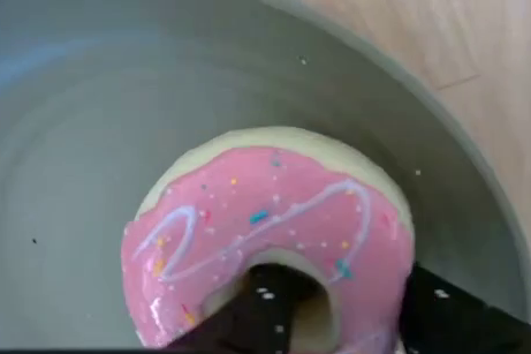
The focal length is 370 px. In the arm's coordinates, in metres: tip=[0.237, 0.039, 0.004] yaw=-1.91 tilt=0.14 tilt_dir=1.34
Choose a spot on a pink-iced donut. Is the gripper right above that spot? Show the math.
Pink-iced donut: pixel (271, 231)
Spot straight below the gripper: (342, 272)
Gap right in the image ≈ -0.016 m
Gap up in the image ≈ 0.021 m
Image right, in the arm's axes = (cos(yaw), sin(yaw)) = (cos(-1.91), sin(-1.91)) = (-0.333, -0.943)
Image up, in the arm's axes = (-sin(yaw), cos(yaw)) = (0.943, -0.333)
Move = gap right * image right + gap up * image up = -0.016 * (-0.333, -0.943) + 0.021 * (0.943, -0.333) = (0.025, 0.008) m
Goal = tip + move = (0.237, 0.039) + (0.025, 0.008) = (0.262, 0.047) m
Distance to move = sqrt(0.025^2 + 0.008^2) = 0.026 m
Lined up (within 0.02 m)? 0.026 >= 0.02, so no
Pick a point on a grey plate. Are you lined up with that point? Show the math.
Grey plate: pixel (52, 137)
Spot straight below the gripper: (342, 272)
Gap right in the image ≈ -0.090 m
Gap up in the image ≈ 0.035 m
Image right, in the arm's axes = (cos(yaw), sin(yaw)) = (cos(-1.91), sin(-1.91)) = (-0.333, -0.943)
Image up, in the arm's axes = (-sin(yaw), cos(yaw)) = (0.943, -0.333)
Move = gap right * image right + gap up * image up = -0.090 * (-0.333, -0.943) + 0.035 * (0.943, -0.333) = (0.063, 0.073) m
Goal = tip + move = (0.237, 0.039) + (0.063, 0.073) = (0.300, 0.112) m
Distance to move = sqrt(0.063^2 + 0.073^2) = 0.096 m
Lined up (within 0.02 m)? 0.096 >= 0.02, so no
